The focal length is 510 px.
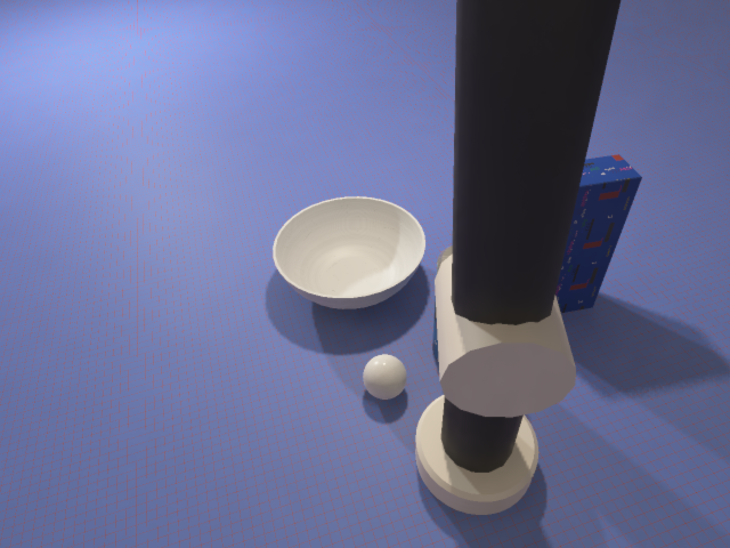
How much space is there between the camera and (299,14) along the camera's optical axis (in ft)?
4.422

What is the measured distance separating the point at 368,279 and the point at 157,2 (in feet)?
4.306

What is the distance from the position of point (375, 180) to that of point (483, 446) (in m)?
0.487

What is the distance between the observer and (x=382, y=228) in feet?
2.165

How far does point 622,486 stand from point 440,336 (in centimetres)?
25.2

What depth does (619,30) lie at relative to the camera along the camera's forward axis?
114.9cm

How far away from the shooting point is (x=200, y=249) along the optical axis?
2.284ft

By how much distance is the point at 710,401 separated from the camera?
1.618 ft

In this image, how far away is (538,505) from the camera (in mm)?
434

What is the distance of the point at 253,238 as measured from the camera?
27.82 inches

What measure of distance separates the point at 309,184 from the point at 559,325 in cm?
55.1

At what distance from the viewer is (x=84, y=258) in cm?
69.6

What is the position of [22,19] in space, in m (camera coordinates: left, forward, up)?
(0.965, 1.448, 0.714)

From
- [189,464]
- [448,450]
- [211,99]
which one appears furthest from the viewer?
[211,99]

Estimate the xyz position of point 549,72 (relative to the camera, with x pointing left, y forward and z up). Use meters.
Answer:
(-0.068, 0.189, 0.074)

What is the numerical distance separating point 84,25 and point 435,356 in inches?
55.03

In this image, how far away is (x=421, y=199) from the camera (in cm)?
74.8

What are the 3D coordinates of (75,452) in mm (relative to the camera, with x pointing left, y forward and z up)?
(277, 493, -171)

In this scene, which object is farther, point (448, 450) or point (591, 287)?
point (591, 287)

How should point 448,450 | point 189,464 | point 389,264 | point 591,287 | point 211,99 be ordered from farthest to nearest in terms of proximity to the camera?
point 211,99 > point 389,264 > point 591,287 > point 189,464 > point 448,450

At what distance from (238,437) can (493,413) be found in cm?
26.9

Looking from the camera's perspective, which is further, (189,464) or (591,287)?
(591,287)

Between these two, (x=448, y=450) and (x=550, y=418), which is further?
(x=550, y=418)
